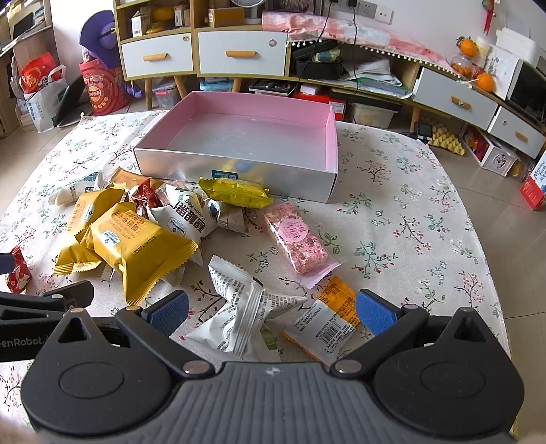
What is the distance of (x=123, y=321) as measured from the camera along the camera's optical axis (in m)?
0.071

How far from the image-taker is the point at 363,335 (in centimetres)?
19.9

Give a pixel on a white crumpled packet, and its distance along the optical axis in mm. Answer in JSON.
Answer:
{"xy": [239, 315], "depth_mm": 153}

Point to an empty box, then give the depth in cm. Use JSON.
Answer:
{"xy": [239, 170], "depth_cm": 28.5}

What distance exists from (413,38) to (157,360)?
1455 mm

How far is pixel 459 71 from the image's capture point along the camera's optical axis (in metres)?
0.839

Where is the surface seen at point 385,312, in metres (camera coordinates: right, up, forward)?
(0.047, -0.038, 0.096)

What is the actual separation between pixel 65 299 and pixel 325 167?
0.325m

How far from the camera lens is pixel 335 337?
7.37 inches

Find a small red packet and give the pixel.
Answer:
(18,270)

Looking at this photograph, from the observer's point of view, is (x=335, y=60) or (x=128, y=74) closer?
(x=335, y=60)

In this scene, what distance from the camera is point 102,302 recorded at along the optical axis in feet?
0.665

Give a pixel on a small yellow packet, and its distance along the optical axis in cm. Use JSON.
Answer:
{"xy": [234, 192], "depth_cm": 22.0}

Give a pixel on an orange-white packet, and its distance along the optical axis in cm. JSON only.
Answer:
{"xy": [326, 318], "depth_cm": 19.5}

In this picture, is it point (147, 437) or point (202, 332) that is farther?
point (202, 332)

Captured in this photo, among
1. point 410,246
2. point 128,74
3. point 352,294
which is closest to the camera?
point 352,294

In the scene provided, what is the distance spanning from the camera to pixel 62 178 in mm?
320

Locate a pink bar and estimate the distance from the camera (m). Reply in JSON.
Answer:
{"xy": [296, 237], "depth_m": 0.232}

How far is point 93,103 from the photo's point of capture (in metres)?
1.073

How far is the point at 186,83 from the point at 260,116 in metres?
0.872

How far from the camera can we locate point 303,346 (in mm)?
184

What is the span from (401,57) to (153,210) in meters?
1.071

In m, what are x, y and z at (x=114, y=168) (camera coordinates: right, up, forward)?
(-0.240, 0.084, 0.334)
